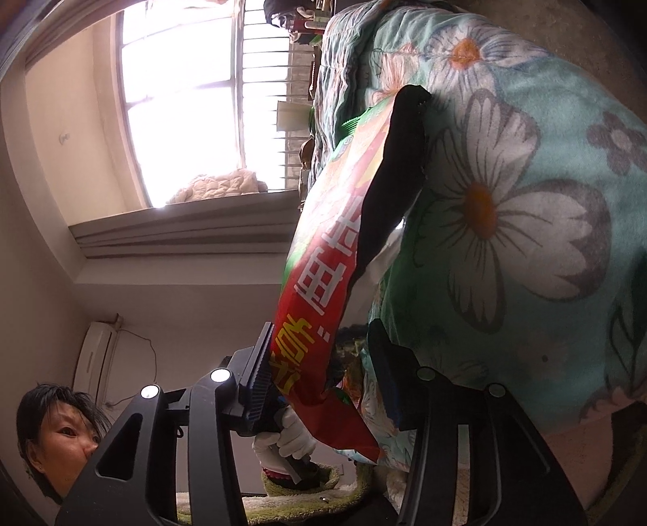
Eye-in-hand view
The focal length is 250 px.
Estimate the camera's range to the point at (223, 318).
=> 68.4 inches
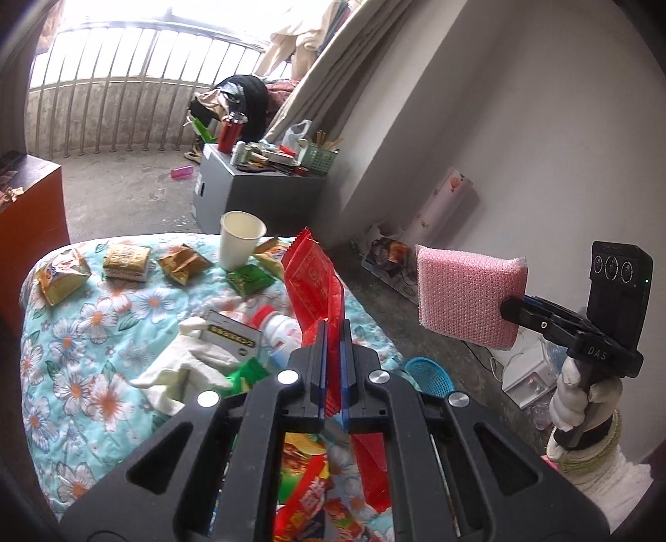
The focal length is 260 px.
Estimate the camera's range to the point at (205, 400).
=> 2.6 inches
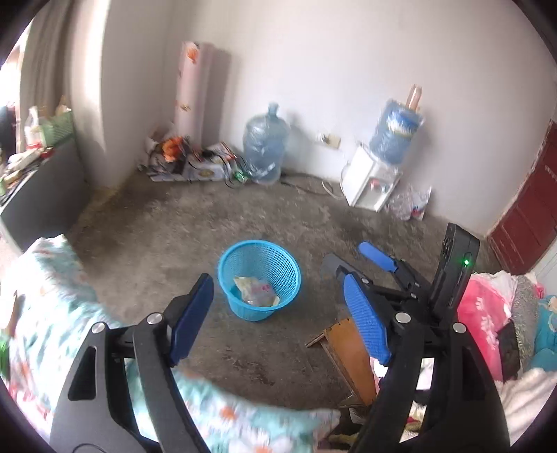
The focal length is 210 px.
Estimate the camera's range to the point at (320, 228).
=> 45.4 inches
